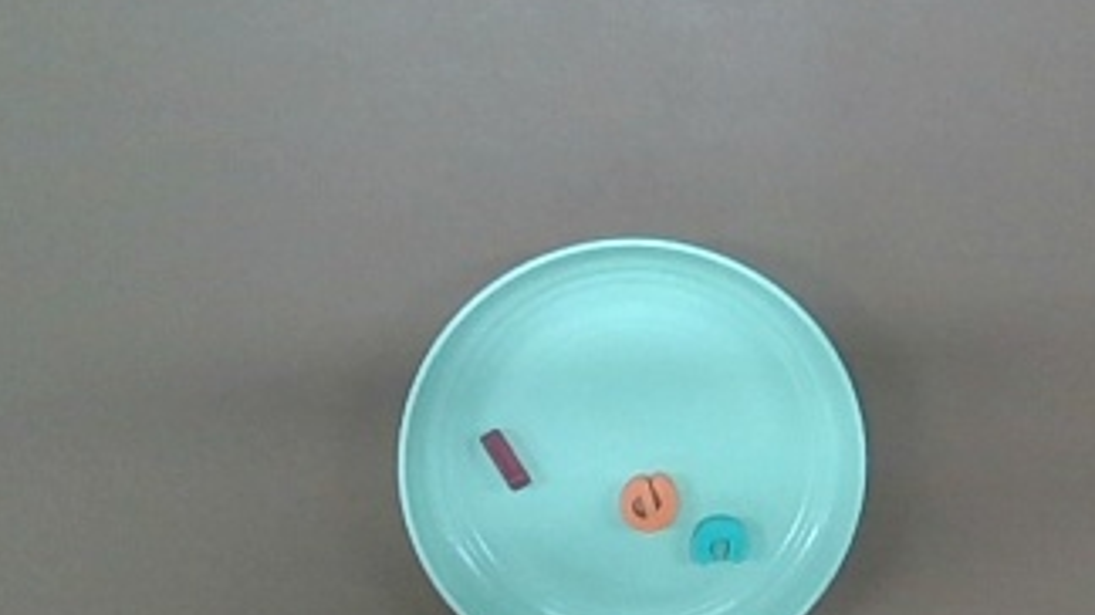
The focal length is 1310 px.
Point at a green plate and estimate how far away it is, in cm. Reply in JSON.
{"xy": [620, 359], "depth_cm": 56.7}
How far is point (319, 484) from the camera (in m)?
0.570
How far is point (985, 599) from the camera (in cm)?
60.4
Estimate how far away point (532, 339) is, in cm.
56.2
